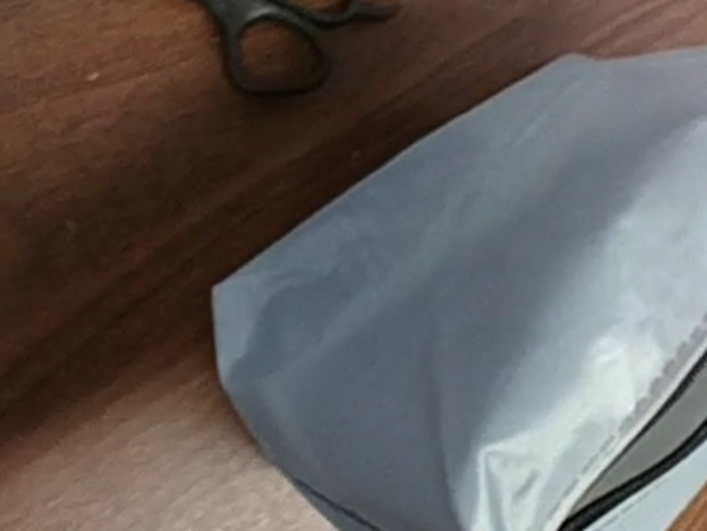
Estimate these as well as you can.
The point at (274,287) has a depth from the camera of 16.9cm.
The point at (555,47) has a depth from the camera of 24.5cm.
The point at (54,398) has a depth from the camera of 16.7cm.
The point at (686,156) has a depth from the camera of 12.0cm.
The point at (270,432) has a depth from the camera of 14.2cm.
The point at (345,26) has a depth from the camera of 20.8cm.
